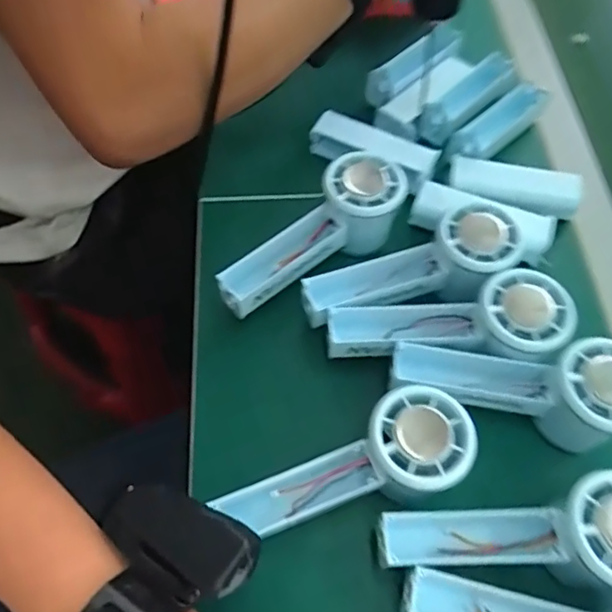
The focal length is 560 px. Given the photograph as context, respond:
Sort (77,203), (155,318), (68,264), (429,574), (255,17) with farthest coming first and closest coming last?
(155,318)
(68,264)
(77,203)
(255,17)
(429,574)

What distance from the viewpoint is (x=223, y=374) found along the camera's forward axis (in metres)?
0.421

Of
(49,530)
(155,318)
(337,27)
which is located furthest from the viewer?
(155,318)

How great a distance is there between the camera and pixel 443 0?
35.4 cm

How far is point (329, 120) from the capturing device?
473 mm

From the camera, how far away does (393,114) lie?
482mm

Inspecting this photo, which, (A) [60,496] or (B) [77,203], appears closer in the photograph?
(A) [60,496]

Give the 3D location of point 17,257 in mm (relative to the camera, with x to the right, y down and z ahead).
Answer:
(-295, -50, 571)

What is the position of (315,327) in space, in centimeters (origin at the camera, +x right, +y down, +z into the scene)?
(0.7, 1.5, 38.3)

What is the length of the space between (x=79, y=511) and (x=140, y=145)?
0.241 metres

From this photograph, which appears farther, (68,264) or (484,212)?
(68,264)

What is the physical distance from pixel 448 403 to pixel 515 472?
0.306ft

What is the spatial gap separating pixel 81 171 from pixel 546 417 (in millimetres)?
443

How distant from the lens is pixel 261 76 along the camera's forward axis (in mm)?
405

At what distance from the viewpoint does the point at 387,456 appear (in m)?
0.304

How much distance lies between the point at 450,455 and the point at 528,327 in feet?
0.316

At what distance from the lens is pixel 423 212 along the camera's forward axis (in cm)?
42.9

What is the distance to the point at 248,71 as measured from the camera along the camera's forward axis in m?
0.385

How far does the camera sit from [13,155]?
1.603 feet

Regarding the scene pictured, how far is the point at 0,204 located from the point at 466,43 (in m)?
0.462

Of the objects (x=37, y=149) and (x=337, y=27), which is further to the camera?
(x=37, y=149)

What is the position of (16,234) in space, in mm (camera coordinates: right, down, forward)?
(-293, -72, 567)

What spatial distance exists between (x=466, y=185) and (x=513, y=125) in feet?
0.254
